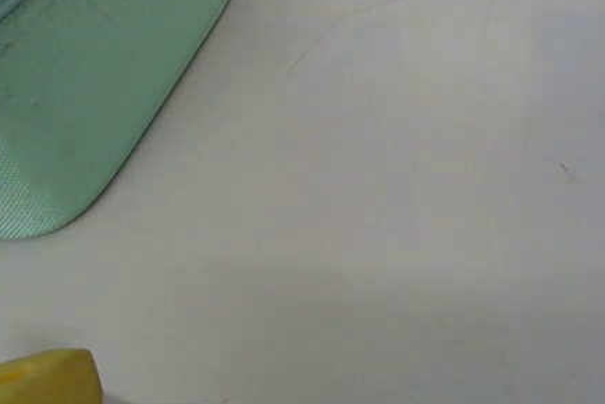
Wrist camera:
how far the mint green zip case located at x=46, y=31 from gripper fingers Roughly 171 mm.
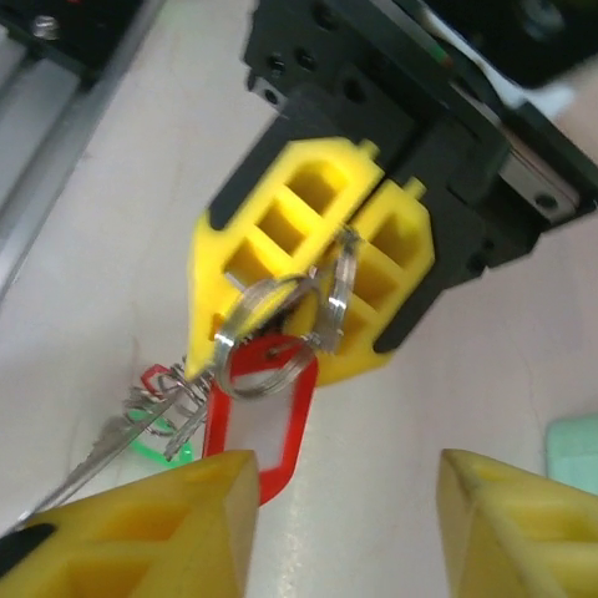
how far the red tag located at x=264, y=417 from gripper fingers Roughly 20 mm.
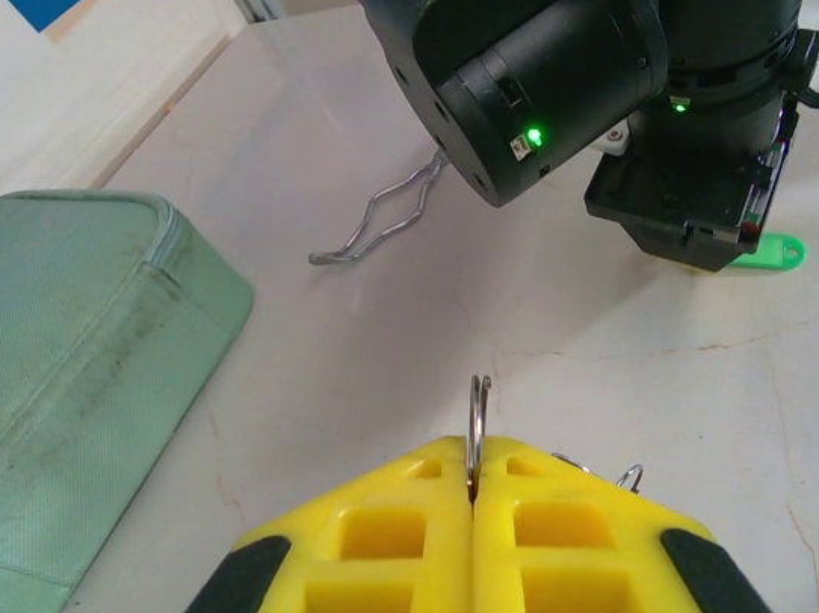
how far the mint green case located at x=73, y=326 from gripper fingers Roughly 308 mm.
